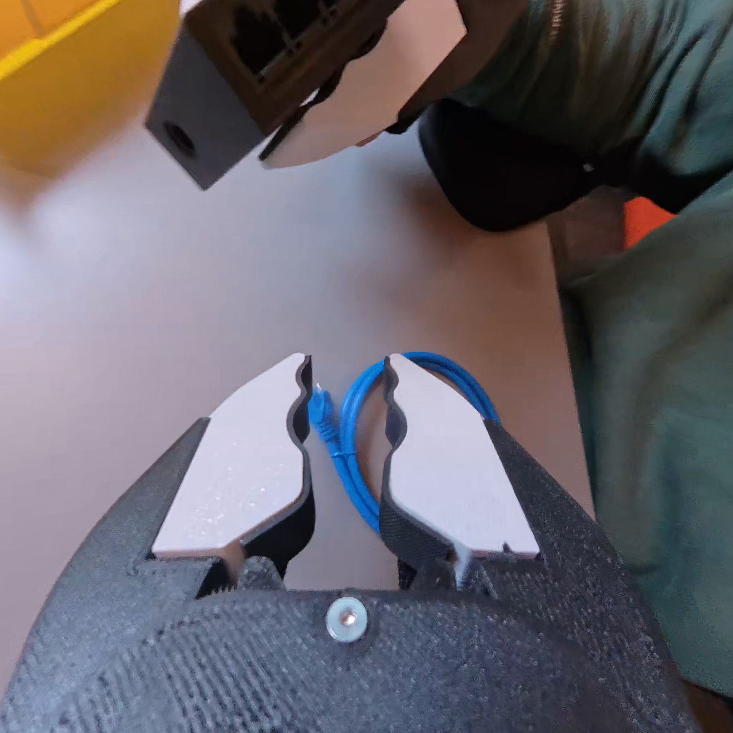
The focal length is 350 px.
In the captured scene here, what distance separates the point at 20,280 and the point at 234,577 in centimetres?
20.4

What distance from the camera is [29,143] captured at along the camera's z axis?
0.610ft

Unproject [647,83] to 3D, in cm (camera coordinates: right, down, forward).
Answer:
(22.3, -22.5, 30.3)

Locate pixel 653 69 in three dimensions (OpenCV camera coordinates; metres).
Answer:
(0.223, -0.231, 0.297)

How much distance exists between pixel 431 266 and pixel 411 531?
238mm

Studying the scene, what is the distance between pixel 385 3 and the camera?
9.9cm

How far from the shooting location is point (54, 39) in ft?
0.67

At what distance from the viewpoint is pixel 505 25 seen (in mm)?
151

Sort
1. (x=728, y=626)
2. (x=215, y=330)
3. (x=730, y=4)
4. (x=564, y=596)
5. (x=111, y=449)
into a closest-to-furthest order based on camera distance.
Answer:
(x=564, y=596) < (x=111, y=449) < (x=215, y=330) < (x=728, y=626) < (x=730, y=4)

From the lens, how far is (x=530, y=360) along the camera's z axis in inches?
11.50

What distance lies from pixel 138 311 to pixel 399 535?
189mm

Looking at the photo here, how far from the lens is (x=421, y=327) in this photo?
259 millimetres

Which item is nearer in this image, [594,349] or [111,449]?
[111,449]

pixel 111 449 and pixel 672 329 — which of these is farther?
pixel 672 329

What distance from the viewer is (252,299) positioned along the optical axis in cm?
21.5

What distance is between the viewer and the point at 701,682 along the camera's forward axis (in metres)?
0.24

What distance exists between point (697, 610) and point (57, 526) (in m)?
0.39

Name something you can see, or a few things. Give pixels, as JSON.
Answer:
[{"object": "cord", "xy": [349, 461]}]
